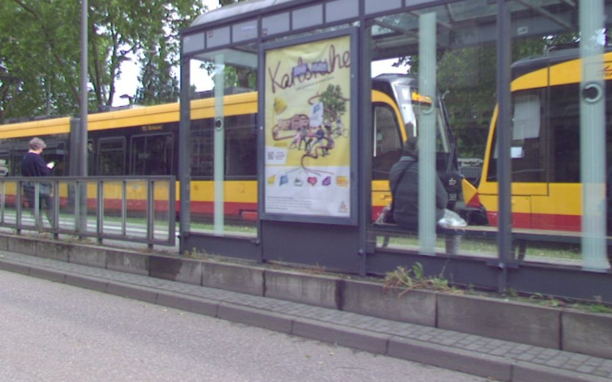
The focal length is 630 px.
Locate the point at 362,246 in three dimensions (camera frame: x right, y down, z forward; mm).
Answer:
(537, 503, 5924)

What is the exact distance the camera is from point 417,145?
5.61 metres

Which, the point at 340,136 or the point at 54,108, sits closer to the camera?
the point at 340,136

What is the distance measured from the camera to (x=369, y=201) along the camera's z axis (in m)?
5.90

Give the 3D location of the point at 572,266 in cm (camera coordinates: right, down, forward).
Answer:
(387, 107, 918)

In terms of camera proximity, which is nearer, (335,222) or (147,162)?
(335,222)

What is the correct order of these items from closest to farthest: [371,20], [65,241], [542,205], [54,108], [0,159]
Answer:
[371,20]
[65,241]
[542,205]
[0,159]
[54,108]

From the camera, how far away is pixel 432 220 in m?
5.44

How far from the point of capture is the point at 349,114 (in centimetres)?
597

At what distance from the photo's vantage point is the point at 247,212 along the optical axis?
15038 millimetres

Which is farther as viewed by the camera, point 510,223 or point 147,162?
point 147,162

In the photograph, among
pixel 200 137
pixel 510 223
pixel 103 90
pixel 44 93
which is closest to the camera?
pixel 510 223

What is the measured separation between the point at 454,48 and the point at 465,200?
5.10 m

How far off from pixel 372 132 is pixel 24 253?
6537 mm

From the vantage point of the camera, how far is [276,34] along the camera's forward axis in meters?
6.60

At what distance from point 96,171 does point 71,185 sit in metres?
10.7

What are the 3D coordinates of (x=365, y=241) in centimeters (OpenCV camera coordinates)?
(56, 45, 587)

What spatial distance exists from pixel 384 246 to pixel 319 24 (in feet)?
7.38

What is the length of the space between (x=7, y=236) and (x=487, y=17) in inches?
345

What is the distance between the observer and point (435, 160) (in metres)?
5.37

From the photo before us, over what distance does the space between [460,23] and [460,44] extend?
23cm

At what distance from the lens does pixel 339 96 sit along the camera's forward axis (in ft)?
19.7

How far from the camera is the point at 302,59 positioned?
629cm
